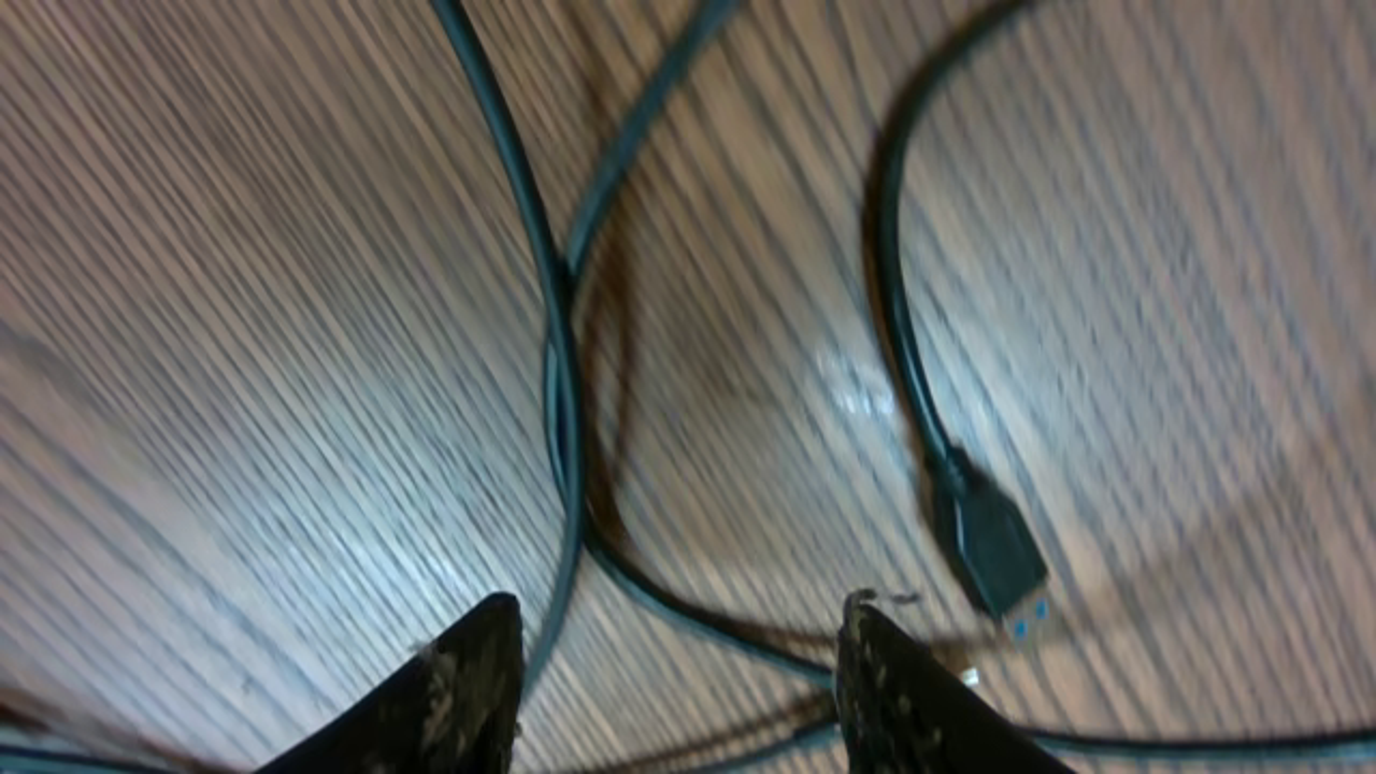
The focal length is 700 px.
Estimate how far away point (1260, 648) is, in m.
0.15
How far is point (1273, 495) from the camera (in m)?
0.14
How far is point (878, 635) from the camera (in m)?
0.08
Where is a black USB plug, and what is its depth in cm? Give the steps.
Pixel: (985, 540)
Edge pixels: (951, 566), (1026, 525)
Size in pixels = √((1026 - 951)² + (566 - 525)²) = 85 px
Physical size ≈ 1.7 cm
Distance = focal length × physical size / size in pixels = 700 × 1.7 / 85 = 14.0 cm
